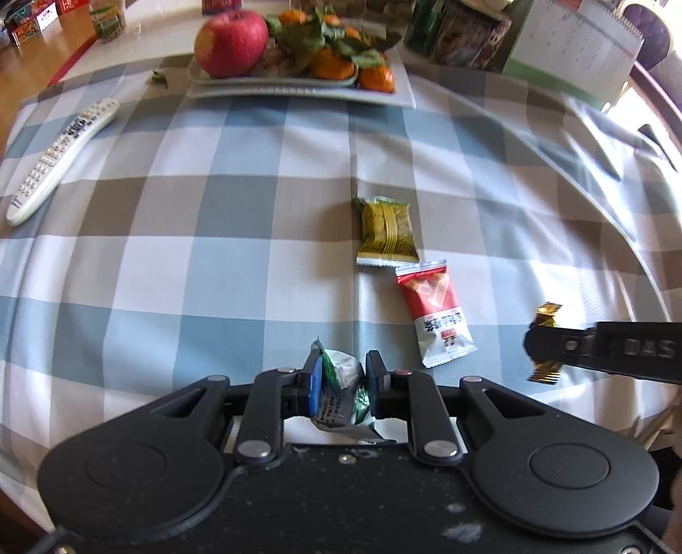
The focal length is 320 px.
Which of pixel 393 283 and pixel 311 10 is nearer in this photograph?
pixel 393 283

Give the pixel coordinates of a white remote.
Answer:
(60,158)

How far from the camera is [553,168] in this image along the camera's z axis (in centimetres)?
31.8

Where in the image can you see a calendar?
[576, 47]

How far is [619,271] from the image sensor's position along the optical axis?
0.306m

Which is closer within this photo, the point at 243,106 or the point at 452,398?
the point at 452,398

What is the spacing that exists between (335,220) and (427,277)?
8.9cm

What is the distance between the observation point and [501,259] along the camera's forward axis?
28.1cm

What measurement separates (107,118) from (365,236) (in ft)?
1.076

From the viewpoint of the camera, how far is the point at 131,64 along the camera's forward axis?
0.980 ft

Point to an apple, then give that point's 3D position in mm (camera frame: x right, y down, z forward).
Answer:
(232, 43), at (-109, -221, 221)

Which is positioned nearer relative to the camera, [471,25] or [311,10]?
[471,25]

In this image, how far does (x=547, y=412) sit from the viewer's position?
2.61 inches

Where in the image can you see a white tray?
(384, 99)

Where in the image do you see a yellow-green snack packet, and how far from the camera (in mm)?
(386, 230), 237 mm

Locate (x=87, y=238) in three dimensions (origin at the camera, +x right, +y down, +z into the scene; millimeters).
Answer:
(-241, -39, 217)

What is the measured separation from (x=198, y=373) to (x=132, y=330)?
0.215 ft

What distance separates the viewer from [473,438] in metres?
0.077

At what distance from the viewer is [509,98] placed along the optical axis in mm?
352

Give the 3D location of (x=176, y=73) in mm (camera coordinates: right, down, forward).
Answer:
(-226, -270, 304)

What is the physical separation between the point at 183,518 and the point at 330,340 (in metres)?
0.191

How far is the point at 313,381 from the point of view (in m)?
0.111
